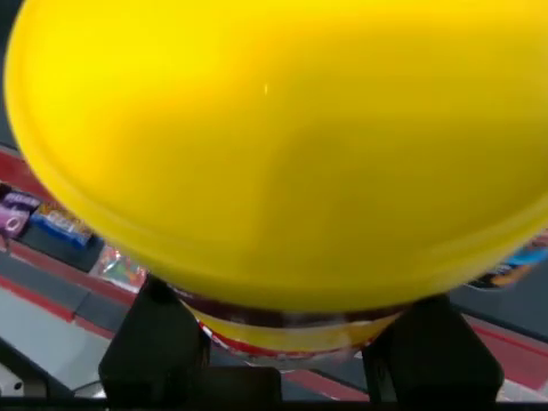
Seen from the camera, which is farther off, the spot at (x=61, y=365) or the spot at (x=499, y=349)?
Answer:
spot at (x=61, y=365)
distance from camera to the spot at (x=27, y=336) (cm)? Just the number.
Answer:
115.4
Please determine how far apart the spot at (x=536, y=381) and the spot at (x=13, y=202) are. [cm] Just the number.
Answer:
97.4
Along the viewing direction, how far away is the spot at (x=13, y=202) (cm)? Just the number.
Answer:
83.8
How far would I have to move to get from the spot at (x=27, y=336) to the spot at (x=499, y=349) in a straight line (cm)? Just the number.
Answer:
131.9
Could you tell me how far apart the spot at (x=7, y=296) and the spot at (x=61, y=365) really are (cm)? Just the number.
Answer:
32.7
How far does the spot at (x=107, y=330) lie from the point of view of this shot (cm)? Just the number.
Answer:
109.2
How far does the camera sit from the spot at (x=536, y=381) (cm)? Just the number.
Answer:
29.8
